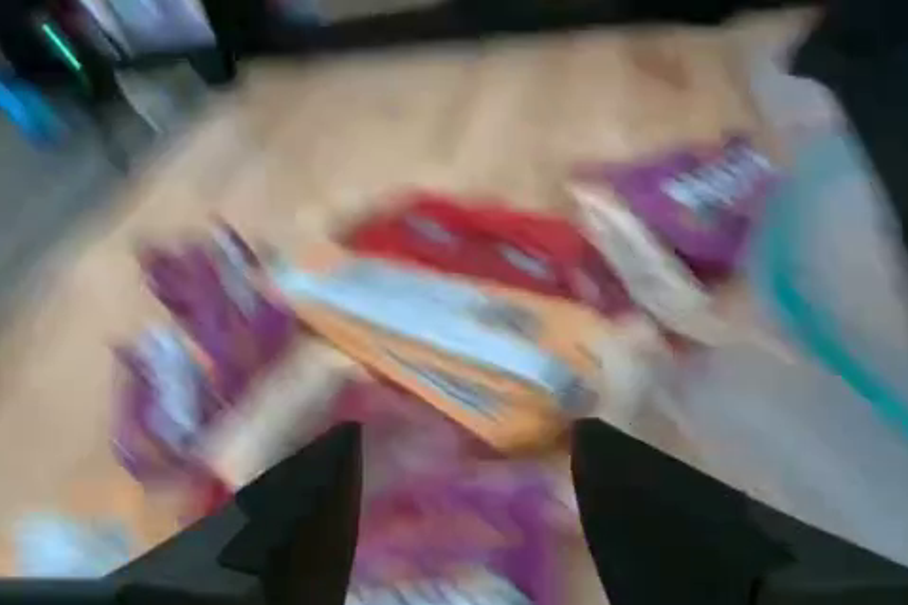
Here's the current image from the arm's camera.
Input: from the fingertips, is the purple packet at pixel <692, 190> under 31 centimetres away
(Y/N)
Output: Y
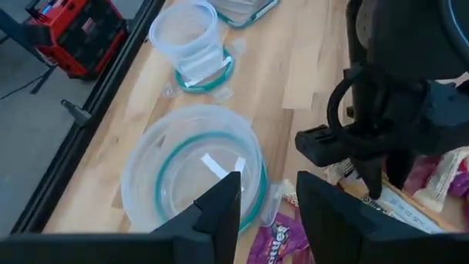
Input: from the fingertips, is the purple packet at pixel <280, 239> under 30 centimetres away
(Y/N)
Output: Y
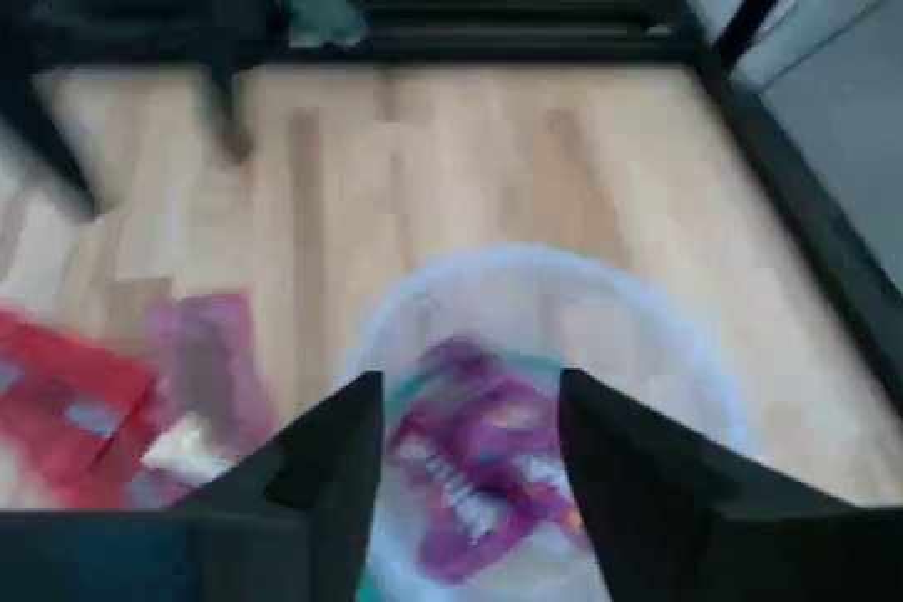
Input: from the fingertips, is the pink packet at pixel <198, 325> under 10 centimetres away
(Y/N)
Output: N
